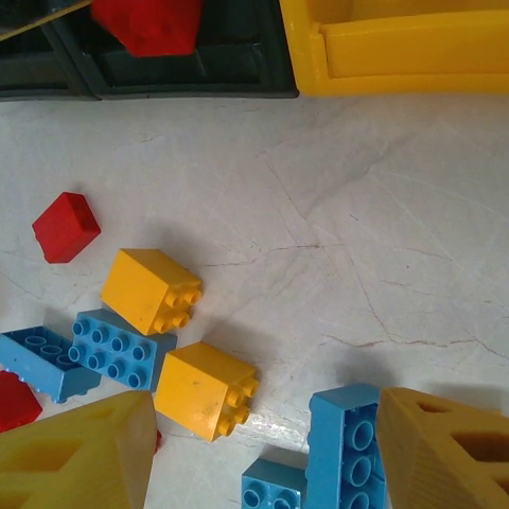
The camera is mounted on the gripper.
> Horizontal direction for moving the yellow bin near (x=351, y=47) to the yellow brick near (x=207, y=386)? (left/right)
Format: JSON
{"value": "left"}
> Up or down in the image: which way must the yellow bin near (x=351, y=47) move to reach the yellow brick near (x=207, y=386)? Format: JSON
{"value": "down"}
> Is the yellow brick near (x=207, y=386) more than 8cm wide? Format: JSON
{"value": false}
